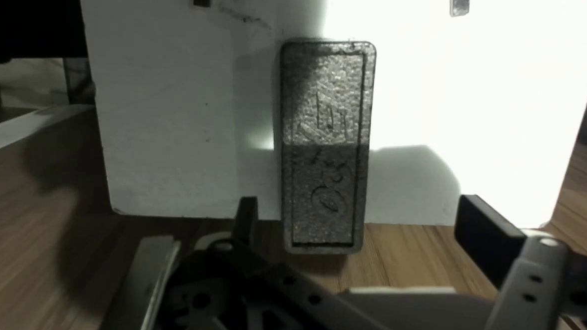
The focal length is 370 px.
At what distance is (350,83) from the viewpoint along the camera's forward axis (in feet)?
0.643

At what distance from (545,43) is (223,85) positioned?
0.186 m

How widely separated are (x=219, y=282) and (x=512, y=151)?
19.9 centimetres

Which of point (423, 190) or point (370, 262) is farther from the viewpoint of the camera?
point (370, 262)

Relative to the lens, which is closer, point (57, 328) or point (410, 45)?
point (410, 45)

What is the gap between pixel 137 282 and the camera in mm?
94

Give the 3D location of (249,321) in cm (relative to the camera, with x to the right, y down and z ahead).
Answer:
(-1.2, 4.2, 9.7)

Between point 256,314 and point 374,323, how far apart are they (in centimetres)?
3.5

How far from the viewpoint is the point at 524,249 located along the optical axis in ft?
0.372

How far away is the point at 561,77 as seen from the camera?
0.696ft

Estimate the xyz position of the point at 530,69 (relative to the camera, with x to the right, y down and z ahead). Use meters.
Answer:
(0.136, -0.055, 0.212)

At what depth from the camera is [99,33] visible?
0.220 meters

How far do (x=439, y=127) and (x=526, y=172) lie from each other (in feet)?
0.208

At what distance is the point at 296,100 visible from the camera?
0.200 m

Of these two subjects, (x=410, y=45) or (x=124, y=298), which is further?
(x=410, y=45)

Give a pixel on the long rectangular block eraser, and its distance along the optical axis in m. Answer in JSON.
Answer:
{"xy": [326, 146], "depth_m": 0.208}

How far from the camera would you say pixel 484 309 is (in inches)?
3.38

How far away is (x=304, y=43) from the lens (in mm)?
192
